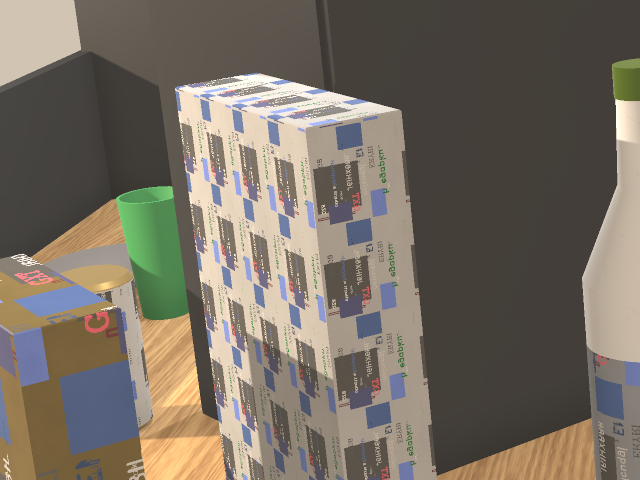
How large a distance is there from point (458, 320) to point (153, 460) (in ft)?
0.845

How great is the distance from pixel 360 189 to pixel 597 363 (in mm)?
158

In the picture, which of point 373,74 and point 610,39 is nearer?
point 373,74

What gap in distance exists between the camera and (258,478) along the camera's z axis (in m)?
1.032

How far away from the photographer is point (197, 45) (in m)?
1.169

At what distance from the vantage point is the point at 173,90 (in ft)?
3.987

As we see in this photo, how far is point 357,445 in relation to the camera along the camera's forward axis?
900mm

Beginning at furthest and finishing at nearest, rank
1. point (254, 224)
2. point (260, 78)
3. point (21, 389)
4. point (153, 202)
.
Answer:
point (153, 202)
point (260, 78)
point (254, 224)
point (21, 389)

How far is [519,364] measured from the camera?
3.794ft

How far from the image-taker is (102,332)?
0.895 metres

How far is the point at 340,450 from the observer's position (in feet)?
2.942

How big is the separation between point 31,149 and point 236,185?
93.1 centimetres

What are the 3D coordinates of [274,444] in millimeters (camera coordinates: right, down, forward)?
(-27, 122, 992)

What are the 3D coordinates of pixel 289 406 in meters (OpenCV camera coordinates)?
(-0.018, 0.096, 0.955)

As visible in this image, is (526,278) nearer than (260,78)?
No

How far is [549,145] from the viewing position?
1140mm

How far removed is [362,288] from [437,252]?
0.742ft
